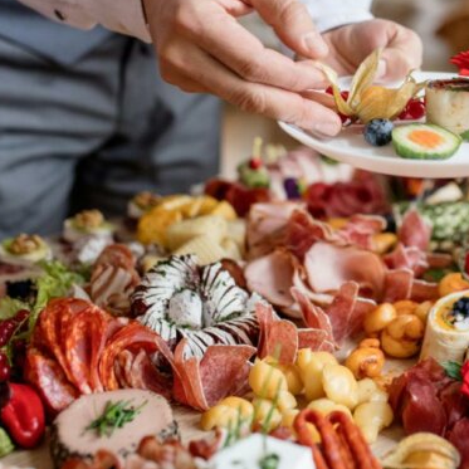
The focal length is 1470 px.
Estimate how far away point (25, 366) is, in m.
0.914
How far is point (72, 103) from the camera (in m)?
1.269
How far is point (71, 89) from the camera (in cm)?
126.7
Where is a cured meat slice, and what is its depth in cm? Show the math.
Pixel: (343, 269)
Opposite edges: (303, 262), (384, 275)
Size in pixels = √((384 - 303)² + (275 - 262)²) = 82 px
True size ≈ 5.9 cm
Distance = focal length · true size / size in pixels = 1470 · 5.9 / 82 = 105.8 cm
